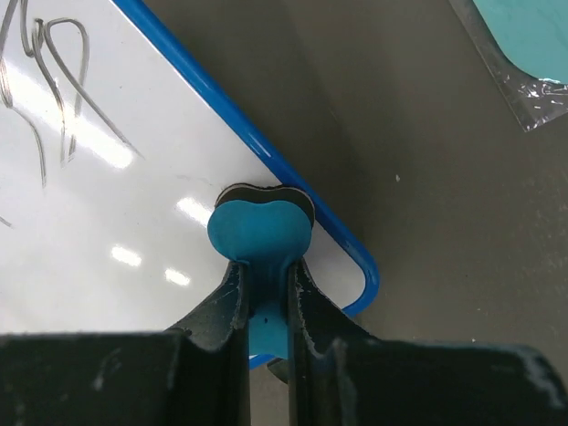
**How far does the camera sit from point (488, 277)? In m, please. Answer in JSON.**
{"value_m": 0.158}

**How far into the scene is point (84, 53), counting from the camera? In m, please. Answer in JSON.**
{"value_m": 0.118}

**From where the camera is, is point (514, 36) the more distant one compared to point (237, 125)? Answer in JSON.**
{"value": true}

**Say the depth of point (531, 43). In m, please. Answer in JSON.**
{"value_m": 0.148}

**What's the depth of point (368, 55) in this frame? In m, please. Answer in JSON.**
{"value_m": 0.175}

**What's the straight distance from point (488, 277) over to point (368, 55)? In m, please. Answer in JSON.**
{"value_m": 0.119}

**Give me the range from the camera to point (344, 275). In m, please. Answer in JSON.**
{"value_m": 0.160}

